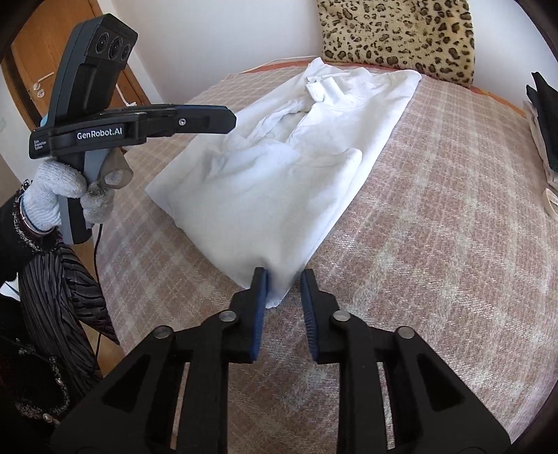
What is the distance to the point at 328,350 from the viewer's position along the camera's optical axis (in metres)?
0.062

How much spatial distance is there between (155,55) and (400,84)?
5.011 ft

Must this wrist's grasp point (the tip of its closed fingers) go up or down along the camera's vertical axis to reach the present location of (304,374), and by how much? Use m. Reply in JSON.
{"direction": "down", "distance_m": 0.045}

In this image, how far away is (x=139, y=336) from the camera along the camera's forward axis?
0.132 meters

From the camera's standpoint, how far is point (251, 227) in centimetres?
14.4

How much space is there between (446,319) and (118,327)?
256mm

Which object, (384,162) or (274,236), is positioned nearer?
(274,236)

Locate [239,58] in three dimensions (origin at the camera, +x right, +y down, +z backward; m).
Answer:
(-0.161, -0.641, -0.667)

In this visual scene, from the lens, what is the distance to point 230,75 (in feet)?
1.954

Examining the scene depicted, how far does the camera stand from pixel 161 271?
167 millimetres

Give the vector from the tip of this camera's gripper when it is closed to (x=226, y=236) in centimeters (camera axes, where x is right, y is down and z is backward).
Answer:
(-3.8, -2.5, -1.7)

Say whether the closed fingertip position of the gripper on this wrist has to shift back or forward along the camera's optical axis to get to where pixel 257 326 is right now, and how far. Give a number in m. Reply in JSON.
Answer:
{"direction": "back", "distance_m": 0.055}

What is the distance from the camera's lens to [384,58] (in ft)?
1.009

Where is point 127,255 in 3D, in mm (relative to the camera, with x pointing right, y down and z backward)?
(-169, 38, -194)

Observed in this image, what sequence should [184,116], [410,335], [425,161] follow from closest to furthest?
[410,335] < [184,116] < [425,161]

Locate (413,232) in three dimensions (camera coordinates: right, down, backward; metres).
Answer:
(0.087, 0.007, -0.121)

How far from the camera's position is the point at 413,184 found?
142 millimetres

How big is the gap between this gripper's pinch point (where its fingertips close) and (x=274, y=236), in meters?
0.028

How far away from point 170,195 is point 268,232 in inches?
4.85

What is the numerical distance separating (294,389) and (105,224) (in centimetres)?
33.6

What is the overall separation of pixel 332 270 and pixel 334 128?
0.138m

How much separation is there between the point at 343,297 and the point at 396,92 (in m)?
0.248

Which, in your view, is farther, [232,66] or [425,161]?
[232,66]

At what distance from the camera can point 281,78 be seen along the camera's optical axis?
0.355m

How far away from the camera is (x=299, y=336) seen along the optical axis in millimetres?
109

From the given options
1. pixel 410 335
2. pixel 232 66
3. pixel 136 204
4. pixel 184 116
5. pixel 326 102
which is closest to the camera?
pixel 410 335

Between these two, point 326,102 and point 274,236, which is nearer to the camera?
point 274,236
